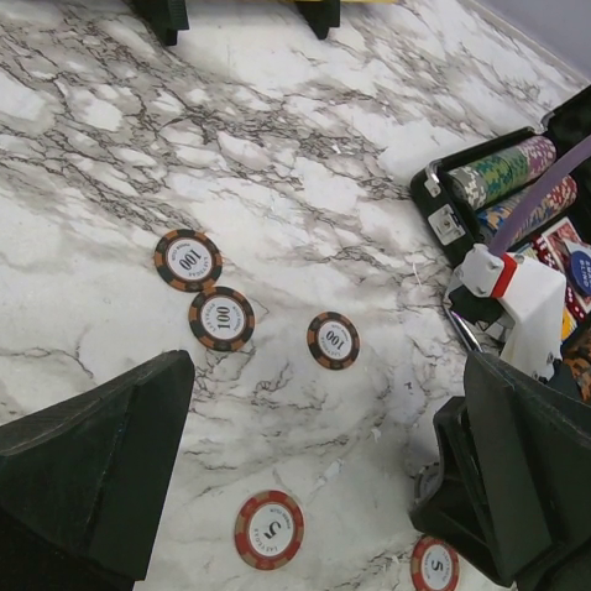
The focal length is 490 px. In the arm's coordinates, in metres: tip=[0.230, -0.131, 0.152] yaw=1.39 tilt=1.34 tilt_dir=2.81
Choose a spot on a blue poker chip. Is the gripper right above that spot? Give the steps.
Blue poker chip: pixel (585, 272)
Spot straight below the gripper: (191, 431)
Error right in the image ≈ 0.353 m
Error up in the image ≈ 0.178 m
Image right, in the arm's axes = (cos(yaw), sin(yaw)) = (cos(1.39), sin(1.39)) = (0.180, 0.984)
Image up, in the arm's axes = (-sin(yaw), cos(yaw)) = (-0.984, 0.180)
Move = error right · image right + error up · image up = 0.353 · (0.180, 0.984) + 0.178 · (-0.984, 0.180) = (-0.112, 0.379) m
New position = tip + move = (0.230, -0.131) + (-0.112, 0.379) = (0.118, 0.248) m
Distance to move = √((-0.112)² + 0.379²) = 0.395 m
Lined up (within 0.02 m)? 0.395 ≥ 0.02, so no
